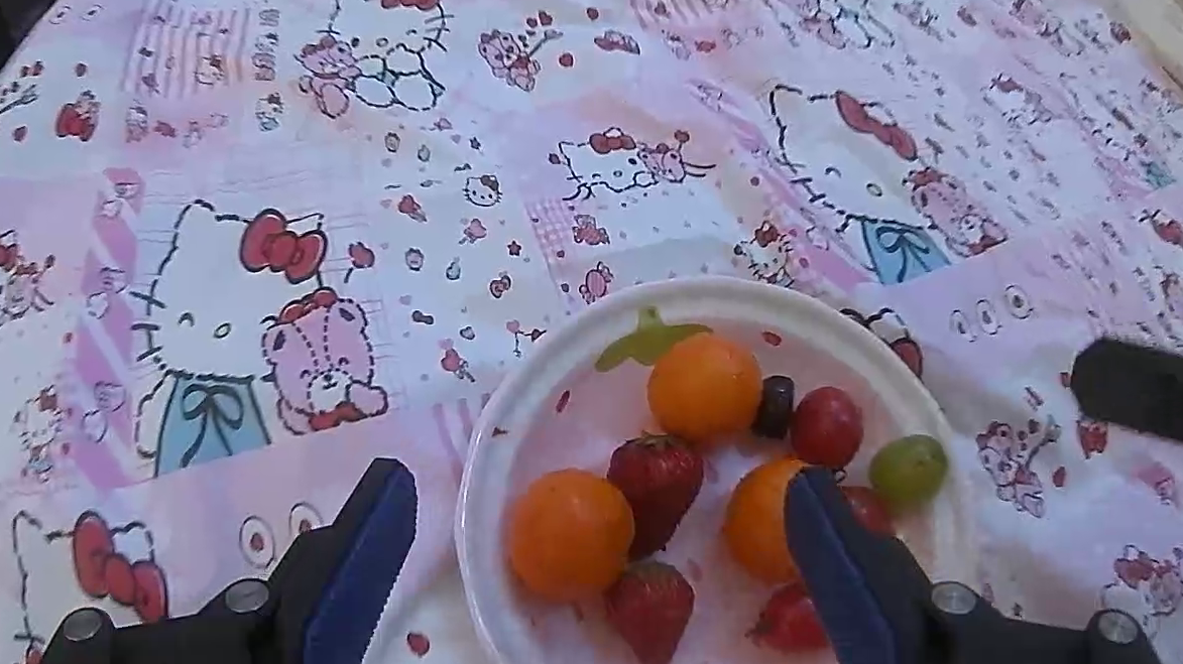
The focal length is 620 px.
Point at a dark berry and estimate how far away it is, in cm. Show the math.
Pixel: (776, 403)
Edge pixels: (767, 437), (783, 376)
Size in pixels = sqrt((783 - 767)**2 + (437 - 376)**2) = 63 px
True size ~ 2.6 cm
Distance = focal length * true size / size in pixels = 620 * 2.6 / 63 = 25.6 cm
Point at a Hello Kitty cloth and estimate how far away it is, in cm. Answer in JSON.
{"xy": [317, 153], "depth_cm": 28.0}
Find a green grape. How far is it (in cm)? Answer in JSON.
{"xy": [910, 467], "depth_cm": 21.0}
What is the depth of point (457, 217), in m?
0.270
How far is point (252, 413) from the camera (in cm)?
20.3
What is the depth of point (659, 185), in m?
0.295
